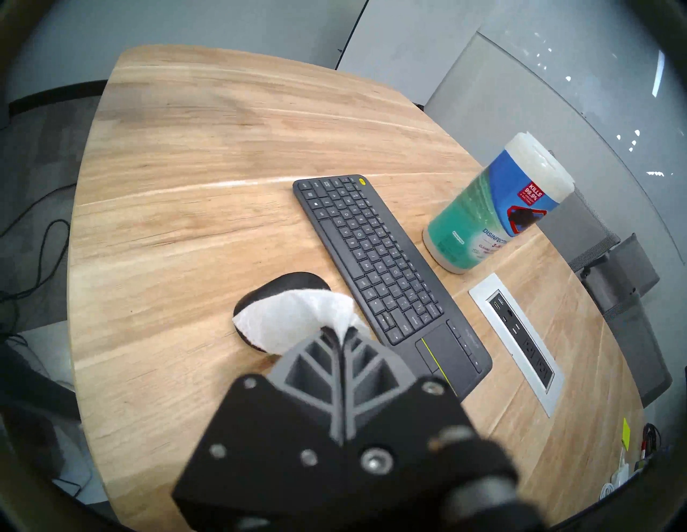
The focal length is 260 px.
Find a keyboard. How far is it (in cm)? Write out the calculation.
Location: (411, 313)
Edges: (321, 178), (466, 395)
Span in the image = √((466 - 321)² + (395 - 178)²) = 261 px
True span ≈ 34.5 cm
Depth = focal length × true span / span in the image = 260 × 34.5 / 261 = 34.4 cm
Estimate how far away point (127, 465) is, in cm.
13.9
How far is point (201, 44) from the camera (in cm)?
136.5
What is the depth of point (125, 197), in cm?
25.4
